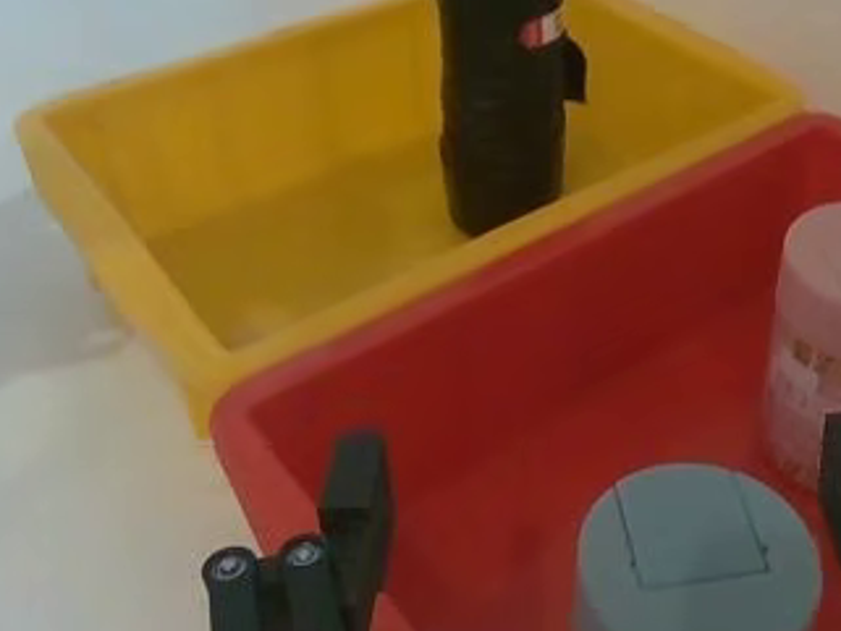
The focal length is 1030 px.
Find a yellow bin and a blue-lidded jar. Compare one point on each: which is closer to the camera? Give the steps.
Yellow bin: at (197, 147), depth: about 39.6 cm
Blue-lidded jar: at (698, 564), depth: about 20.0 cm
Comparison: 20.0 < 39.6
Closer to the camera: blue-lidded jar
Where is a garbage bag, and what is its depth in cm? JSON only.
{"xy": [501, 24], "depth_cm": 35.1}
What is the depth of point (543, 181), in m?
0.391
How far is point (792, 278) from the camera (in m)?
0.276
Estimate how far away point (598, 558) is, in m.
0.202
